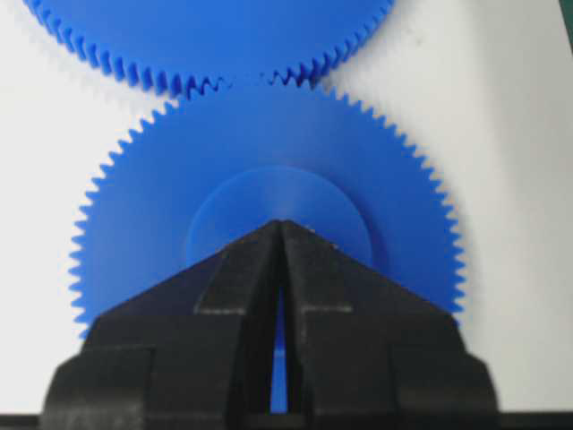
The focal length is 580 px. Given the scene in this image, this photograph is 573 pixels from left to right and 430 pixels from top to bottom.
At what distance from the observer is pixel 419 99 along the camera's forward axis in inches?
8.58

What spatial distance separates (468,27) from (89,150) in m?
0.149

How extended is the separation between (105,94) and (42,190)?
0.040 metres

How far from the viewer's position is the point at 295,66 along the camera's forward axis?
183 mm

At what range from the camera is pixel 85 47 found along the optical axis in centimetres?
17.6

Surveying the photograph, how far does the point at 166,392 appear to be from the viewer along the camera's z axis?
0.067 meters

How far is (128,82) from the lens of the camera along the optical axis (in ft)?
0.618

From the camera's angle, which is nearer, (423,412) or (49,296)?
(423,412)

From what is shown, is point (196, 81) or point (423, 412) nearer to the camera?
point (423, 412)

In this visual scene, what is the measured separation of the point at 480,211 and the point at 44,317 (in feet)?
0.519

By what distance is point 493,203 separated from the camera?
0.218 m

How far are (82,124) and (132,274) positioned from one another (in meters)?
0.066

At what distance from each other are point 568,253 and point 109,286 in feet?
0.545

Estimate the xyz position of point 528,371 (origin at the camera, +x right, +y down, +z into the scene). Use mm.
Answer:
(89, 54, 211)

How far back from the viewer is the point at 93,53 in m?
0.181

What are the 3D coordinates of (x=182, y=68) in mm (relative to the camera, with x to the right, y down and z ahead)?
(-31, -47, 177)

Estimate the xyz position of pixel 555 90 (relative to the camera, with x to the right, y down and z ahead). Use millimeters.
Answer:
(105, -51, 224)

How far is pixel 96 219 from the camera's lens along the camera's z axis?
0.570 ft

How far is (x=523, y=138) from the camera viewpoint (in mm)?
221

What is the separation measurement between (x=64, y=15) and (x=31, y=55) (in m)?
0.035

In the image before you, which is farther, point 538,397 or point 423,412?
point 538,397
